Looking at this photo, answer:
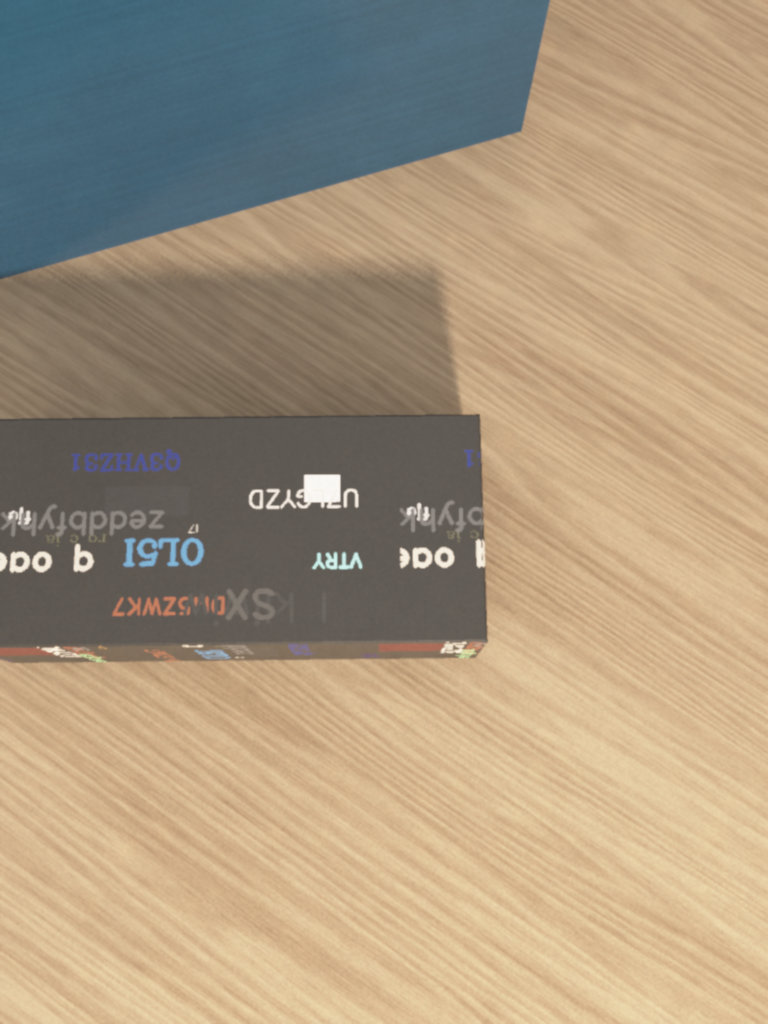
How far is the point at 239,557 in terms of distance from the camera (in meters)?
0.356

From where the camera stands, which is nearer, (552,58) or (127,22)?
(127,22)

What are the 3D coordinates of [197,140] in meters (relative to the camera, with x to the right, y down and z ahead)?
(-0.067, -0.133, 0.387)

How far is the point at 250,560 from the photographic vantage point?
356 mm

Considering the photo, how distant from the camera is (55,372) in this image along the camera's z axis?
1.392ft

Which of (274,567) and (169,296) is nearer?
(274,567)

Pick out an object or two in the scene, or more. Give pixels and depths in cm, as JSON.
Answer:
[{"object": "box", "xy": [241, 538], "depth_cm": 35.8}]

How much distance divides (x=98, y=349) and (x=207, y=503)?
4.13 inches

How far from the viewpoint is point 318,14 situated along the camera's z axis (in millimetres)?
344

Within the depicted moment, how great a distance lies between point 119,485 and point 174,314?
0.098 meters

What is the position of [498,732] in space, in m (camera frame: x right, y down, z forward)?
(0.041, 0.080, 0.392)

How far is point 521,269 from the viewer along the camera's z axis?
43.5 cm

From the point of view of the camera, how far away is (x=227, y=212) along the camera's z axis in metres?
0.439

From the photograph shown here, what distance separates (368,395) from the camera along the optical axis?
0.422 meters

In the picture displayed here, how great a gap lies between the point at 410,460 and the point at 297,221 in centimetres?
13.4

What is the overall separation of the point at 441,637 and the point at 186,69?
0.201 meters

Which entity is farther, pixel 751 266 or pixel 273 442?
pixel 751 266

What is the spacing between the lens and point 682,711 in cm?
39.4
